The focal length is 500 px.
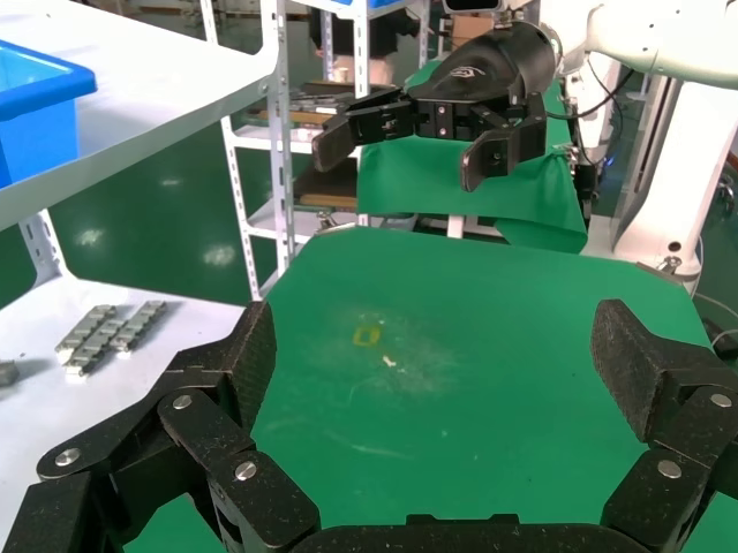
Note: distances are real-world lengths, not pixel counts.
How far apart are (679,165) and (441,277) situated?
1.83m

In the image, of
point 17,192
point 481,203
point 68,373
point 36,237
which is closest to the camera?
point 17,192

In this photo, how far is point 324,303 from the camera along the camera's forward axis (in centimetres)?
78.9

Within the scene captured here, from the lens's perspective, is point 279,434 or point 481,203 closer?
point 279,434

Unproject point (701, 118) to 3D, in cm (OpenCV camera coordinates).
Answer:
(138.0, -65.8, 199.8)

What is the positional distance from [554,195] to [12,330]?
150.8cm

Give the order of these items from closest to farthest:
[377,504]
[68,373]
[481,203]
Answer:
[377,504] → [68,373] → [481,203]

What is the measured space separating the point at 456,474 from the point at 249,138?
212.9 centimetres

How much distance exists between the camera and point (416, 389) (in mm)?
637

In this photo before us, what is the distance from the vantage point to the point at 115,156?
0.44m

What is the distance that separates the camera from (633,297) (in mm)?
818

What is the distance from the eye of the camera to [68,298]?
2.617 feet

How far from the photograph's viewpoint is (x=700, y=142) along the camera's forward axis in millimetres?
2039

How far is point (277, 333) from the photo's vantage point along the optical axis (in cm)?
72.7

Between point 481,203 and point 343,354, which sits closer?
point 343,354

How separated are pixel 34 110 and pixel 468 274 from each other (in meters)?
0.66

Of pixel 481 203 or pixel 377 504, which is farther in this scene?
pixel 481 203

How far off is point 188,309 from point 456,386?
1.389ft

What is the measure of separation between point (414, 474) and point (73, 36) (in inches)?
25.28

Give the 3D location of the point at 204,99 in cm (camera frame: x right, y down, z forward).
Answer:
(-18.1, -19.6, 56.7)

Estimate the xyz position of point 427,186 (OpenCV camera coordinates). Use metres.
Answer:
(0.212, -0.325, 1.800)

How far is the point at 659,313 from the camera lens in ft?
2.56

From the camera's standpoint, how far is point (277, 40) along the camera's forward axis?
69.1cm
